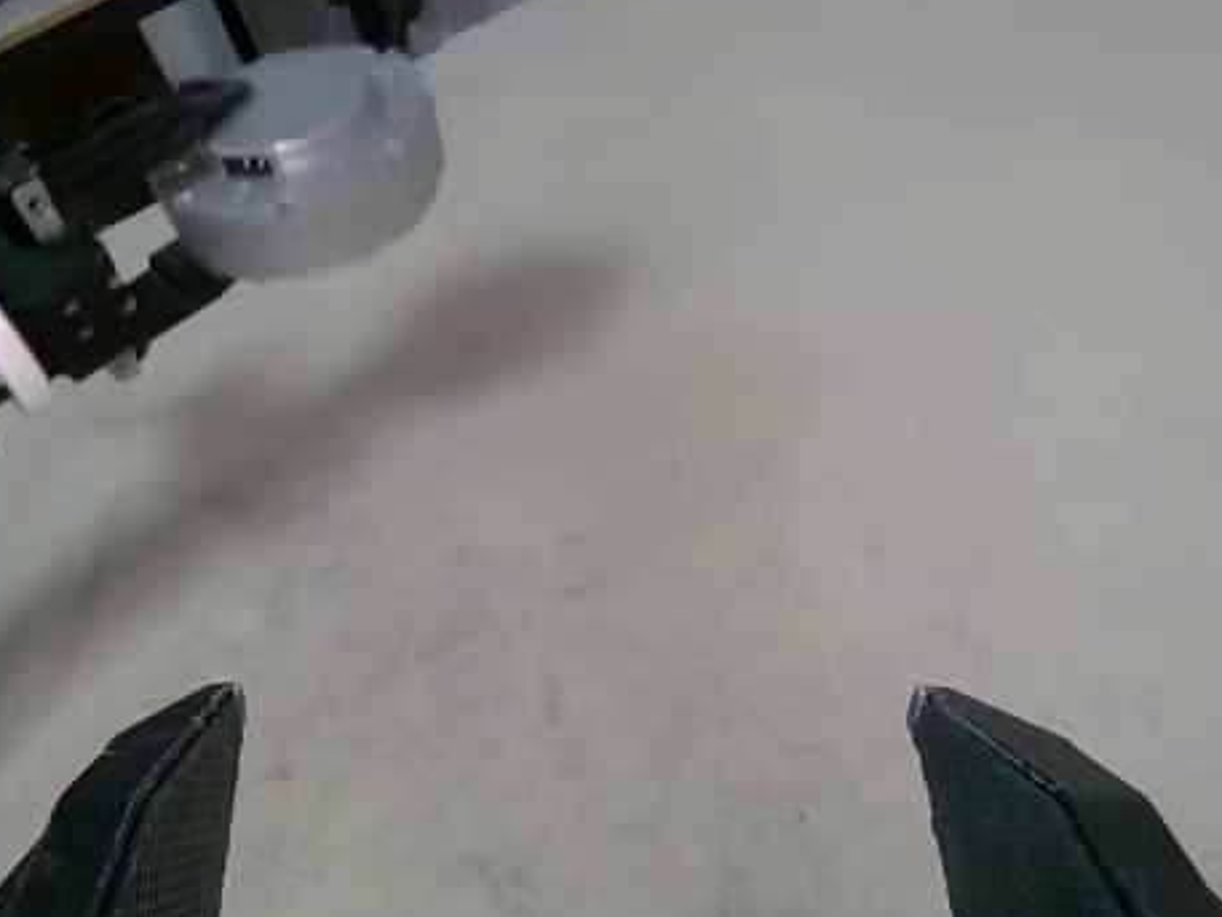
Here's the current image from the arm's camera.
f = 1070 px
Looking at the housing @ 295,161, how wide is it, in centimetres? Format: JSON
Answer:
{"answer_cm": 7.9}
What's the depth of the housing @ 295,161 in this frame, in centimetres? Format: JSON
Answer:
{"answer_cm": 27.1}
